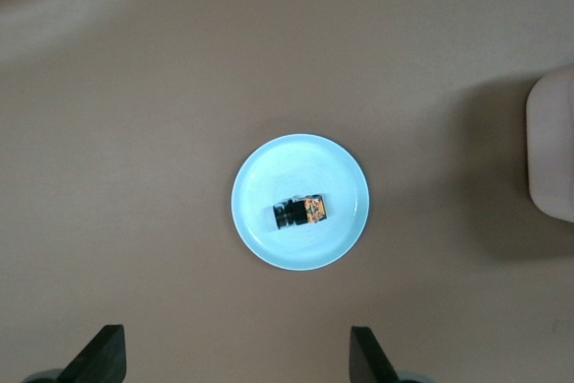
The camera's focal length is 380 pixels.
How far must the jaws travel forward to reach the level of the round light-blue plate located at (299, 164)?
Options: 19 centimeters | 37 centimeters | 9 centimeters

37 centimeters

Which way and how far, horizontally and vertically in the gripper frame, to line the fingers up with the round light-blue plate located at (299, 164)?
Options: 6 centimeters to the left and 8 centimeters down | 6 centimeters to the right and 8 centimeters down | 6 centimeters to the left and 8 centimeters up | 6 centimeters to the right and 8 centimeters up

6 centimeters to the right and 8 centimeters up

